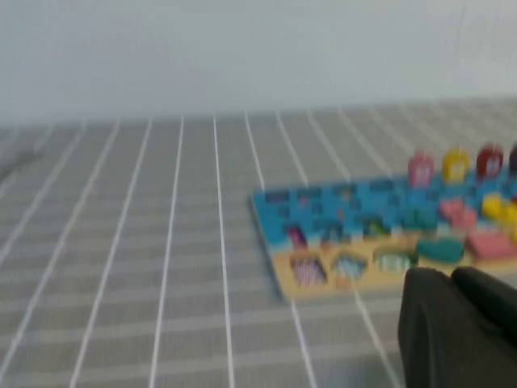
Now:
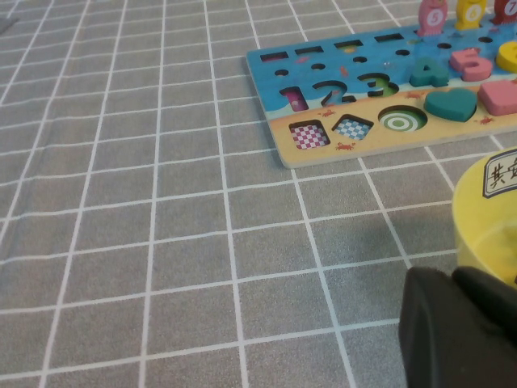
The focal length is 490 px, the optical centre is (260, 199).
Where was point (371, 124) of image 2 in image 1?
[366, 262]
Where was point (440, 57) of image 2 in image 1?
[429, 205]
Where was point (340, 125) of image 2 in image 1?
[337, 261]
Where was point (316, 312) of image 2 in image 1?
out of view
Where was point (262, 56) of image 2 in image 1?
[266, 195]
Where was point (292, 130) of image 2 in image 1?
[293, 263]
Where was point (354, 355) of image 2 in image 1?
out of view
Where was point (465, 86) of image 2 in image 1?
[453, 232]
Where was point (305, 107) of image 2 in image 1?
[305, 243]
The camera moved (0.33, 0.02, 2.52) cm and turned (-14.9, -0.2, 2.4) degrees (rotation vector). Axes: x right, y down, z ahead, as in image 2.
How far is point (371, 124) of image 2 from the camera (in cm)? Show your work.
In image 1: (366, 262)
Lens distortion: small
Corrected for the turn = (366, 262) rotated by (14.9, 0.2, -2.4) degrees = (368, 129)
Shift in y = 129 − 124 = 5 px, too small to triangulate
Estimated depth ≈ 36.7 cm
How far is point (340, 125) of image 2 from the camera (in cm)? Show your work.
In image 1: (337, 261)
Lens distortion: small
Corrected for the turn = (337, 261) rotated by (14.9, 0.2, -2.4) degrees = (339, 130)
Shift in y = 130 − 125 = 5 px, too small to triangulate
Estimated depth ≈ 36.9 cm
